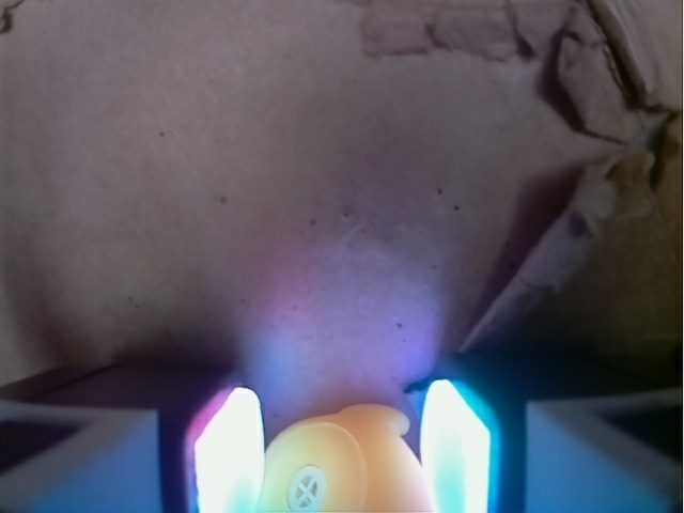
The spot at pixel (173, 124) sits 7.3 cm from the camera.
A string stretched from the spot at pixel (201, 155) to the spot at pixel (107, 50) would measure 3.1 cm.
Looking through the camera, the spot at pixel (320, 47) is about 6.8 cm away.
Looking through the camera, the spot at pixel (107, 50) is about 7.1 cm away.
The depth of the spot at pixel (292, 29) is 6.8 cm.
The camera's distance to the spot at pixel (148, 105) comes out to 7.3 cm.
